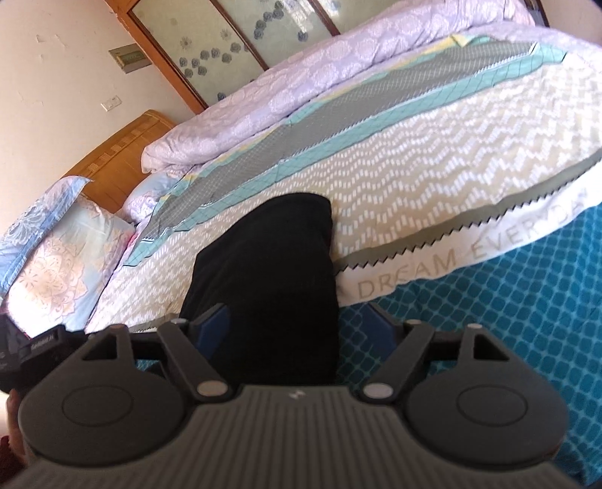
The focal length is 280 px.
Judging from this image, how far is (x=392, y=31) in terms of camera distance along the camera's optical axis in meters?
0.742

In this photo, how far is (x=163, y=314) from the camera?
41.7 centimetres

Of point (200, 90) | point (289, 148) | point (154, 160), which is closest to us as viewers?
point (289, 148)

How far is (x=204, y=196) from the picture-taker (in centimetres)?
74.8

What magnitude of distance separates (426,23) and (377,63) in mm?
253

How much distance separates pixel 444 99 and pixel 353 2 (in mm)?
1888

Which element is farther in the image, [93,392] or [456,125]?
[456,125]

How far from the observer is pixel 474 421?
1.56 inches

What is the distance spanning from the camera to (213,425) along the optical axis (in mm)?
44

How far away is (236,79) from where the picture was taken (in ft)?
6.866

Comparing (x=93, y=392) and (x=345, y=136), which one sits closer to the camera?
(x=93, y=392)

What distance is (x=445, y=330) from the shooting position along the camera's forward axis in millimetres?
164

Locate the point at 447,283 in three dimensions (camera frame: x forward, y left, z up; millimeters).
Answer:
(189, -114, -33)

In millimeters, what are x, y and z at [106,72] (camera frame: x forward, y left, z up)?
(1454, 1423, 1255)

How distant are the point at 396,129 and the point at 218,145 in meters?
0.874

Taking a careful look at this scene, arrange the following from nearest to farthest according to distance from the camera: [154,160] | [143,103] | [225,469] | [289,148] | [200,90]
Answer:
1. [225,469]
2. [289,148]
3. [154,160]
4. [143,103]
5. [200,90]

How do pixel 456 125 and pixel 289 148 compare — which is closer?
pixel 456 125

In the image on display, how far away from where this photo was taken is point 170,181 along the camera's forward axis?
1.185 m

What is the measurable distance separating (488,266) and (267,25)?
234.7cm

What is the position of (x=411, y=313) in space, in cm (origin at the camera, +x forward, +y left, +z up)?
(18.5, -8.3, -5.3)

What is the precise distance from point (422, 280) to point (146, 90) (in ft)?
7.923

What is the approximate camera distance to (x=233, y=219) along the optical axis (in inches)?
20.64

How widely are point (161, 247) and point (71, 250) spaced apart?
0.457 meters
